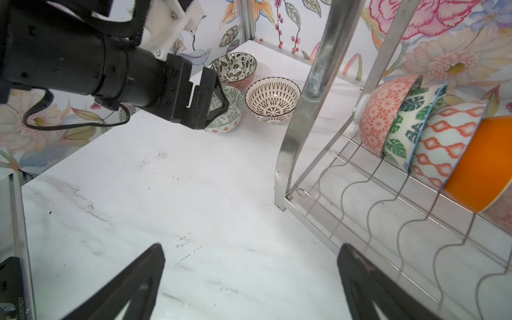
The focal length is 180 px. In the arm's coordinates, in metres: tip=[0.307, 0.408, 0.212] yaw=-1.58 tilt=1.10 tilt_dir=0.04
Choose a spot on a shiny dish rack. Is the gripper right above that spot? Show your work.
Shiny dish rack: pixel (443, 251)
Spot straight below the gripper: (263, 277)
Error right in the image ≈ 0.249 m
Error up in the image ≈ 0.023 m
Image right, in the arm's axes = (cos(yaw), sin(yaw)) = (cos(-1.58), sin(-1.58)) = (-0.009, -1.000)
Image up, in the arm's axes = (-sin(yaw), cos(yaw)) = (1.000, -0.009)
Move = error right × image right + error up × image up = 0.249 × (-0.009, -1.000) + 0.023 × (1.000, -0.009) = (0.021, -0.249) m
New position = tip + move = (0.307, 0.408) + (0.021, -0.249) = (0.328, 0.159) m
Length of the move = √(0.021² + (-0.249)²) = 0.250 m
Lined up (within 0.02 m)? 0.250 ≥ 0.02, so no
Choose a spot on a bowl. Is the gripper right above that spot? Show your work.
Bowl: pixel (272, 96)
Spot straight below the gripper: (263, 277)
Error right in the image ≈ 0.044 m
Error up in the image ≈ 0.329 m
Image right, in the arm's axes = (cos(yaw), sin(yaw)) = (cos(-1.58), sin(-1.58)) = (-0.009, -1.000)
Image up, in the arm's axes = (-sin(yaw), cos(yaw)) = (1.000, -0.009)
Move = error right × image right + error up × image up = 0.044 × (-0.009, -1.000) + 0.329 × (1.000, -0.009) = (0.329, -0.047) m
New position = tip + move = (0.307, 0.408) + (0.329, -0.047) = (0.636, 0.361) m
Length of the move = √(0.329² + (-0.047)²) = 0.332 m
Lined up (within 0.02 m)? 0.332 ≥ 0.02, so no
